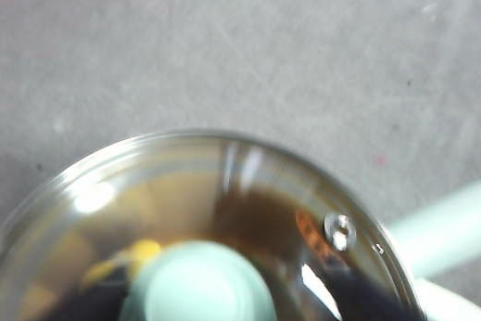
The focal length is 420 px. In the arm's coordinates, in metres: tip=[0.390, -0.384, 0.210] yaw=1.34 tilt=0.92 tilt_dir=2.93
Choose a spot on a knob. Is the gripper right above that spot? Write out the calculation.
Knob: at (198, 314)
Going straight down, the gripper lands at: (231, 271)
Gap right in the image ≈ -0.009 m
Gap up in the image ≈ -0.014 m
Image right, in the arm's axes = (cos(yaw), sin(yaw)) = (cos(1.34), sin(1.34)) = (0.229, 0.973)
Image up, in the arm's axes = (-sin(yaw), cos(yaw)) = (-0.973, 0.229)
Move = gap right * image right + gap up * image up = -0.009 * (0.229, 0.973) + (-0.014) * (-0.973, 0.229) = (0.012, -0.012) m
New position = tip + move = (0.390, -0.384) + (0.012, -0.012) = (0.402, -0.396) m
Distance to move = sqrt(0.012^2 + (-0.012)^2) = 0.017 m
Lined up (within 0.02 m)? 0.017 < 0.02, so yes
